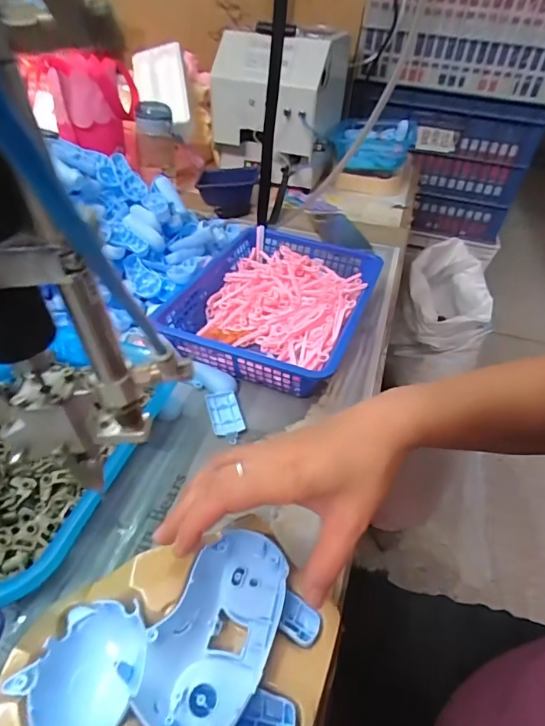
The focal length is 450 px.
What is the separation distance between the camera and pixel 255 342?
569 mm

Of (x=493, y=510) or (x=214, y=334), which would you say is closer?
(x=214, y=334)

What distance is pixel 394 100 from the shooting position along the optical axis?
1322mm

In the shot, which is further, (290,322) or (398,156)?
(398,156)

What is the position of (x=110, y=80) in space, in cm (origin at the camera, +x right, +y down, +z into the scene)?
(-29.5, -51.6, 82.9)

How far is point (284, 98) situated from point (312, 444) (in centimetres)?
79.1

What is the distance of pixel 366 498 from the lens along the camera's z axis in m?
0.275

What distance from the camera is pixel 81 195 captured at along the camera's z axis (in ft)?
2.073

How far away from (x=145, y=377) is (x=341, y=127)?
3.657 ft

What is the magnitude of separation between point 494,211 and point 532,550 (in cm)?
101.2

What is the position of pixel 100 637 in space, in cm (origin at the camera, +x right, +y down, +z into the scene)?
(-10.8, 17.2, 28.5)

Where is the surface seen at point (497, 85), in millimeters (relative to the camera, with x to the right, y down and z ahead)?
(637, -785, 1283)

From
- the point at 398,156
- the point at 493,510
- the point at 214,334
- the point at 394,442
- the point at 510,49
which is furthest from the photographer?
the point at 510,49

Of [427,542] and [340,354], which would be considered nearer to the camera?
[340,354]

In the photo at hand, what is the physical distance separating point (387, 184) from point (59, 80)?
678 mm

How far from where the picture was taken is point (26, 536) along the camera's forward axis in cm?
33.7

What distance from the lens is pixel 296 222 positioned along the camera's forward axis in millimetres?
876

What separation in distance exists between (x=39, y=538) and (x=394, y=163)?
93.8 cm

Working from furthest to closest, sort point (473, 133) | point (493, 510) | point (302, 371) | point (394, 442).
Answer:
point (473, 133) > point (493, 510) > point (302, 371) > point (394, 442)

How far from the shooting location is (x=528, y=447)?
0.357m

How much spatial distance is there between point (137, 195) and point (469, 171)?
45.72 inches

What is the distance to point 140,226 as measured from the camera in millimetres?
611

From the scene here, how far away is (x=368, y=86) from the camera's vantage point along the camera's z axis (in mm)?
1377
